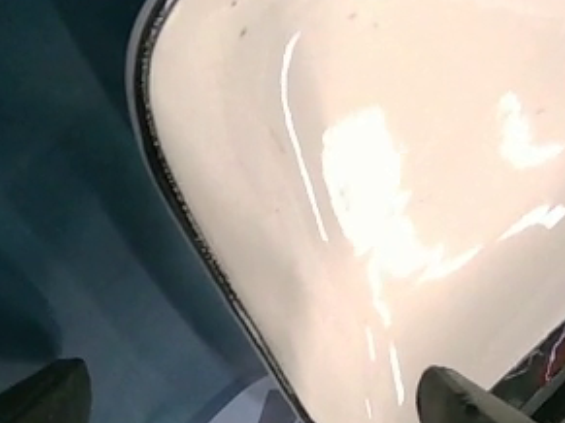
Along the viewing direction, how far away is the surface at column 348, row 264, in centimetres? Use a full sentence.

The surface at column 348, row 264 sits 16.0 cm from the camera.

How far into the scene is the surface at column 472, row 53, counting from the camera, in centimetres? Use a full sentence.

The z-distance from the camera to the surface at column 472, row 53 is 16.0 cm.

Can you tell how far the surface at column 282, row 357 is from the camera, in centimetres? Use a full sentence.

By my estimate, the surface at column 282, row 357 is 14.8 cm from the camera.

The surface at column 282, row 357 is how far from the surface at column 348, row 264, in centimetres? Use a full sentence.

The estimated distance from the surface at column 282, row 357 to the surface at column 348, row 264 is 2.5 cm.

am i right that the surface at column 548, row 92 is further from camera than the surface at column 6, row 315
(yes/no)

yes

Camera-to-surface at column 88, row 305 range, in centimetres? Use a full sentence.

The image puts the surface at column 88, row 305 at a depth of 15.0 cm.

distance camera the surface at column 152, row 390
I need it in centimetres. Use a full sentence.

The surface at column 152, row 390 appears at a camera distance of 17.2 cm.

